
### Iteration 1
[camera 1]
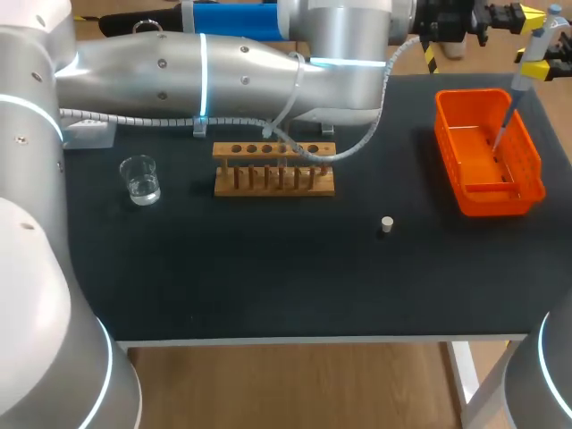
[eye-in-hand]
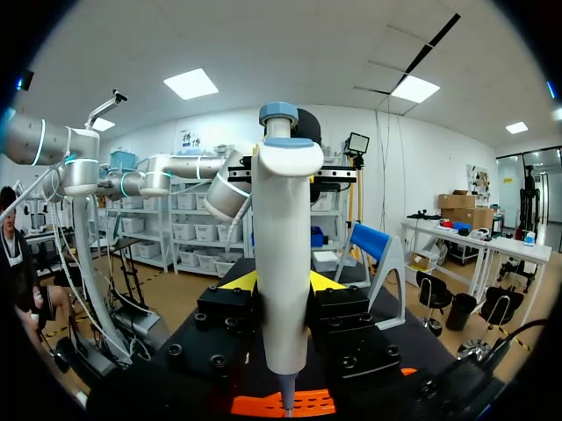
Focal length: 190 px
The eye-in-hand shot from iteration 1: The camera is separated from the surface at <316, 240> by 6.9 ft.

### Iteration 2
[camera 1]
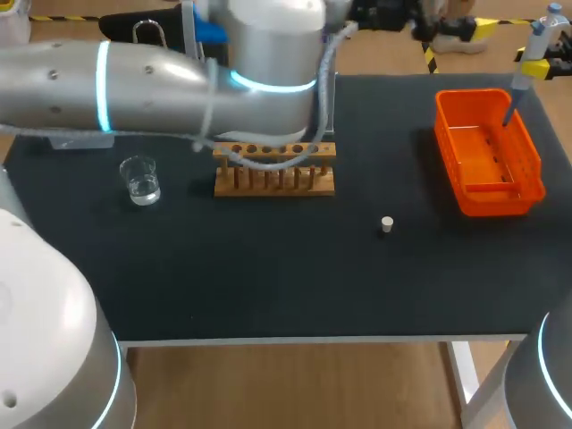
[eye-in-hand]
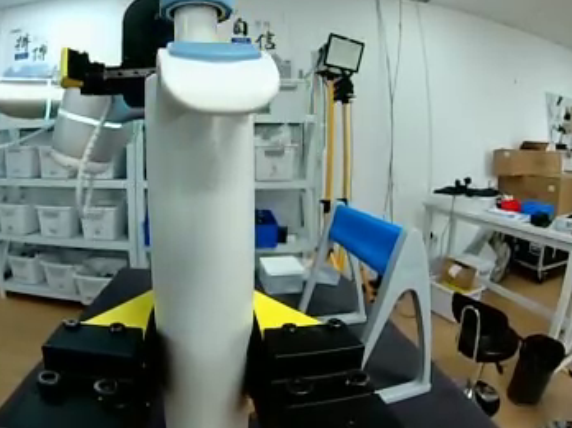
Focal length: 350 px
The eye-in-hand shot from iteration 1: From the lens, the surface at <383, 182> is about 8.7 ft away.
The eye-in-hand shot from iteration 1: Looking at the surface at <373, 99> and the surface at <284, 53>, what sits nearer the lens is the surface at <284, 53>.
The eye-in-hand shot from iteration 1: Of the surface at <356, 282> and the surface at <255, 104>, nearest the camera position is the surface at <356, 282>.
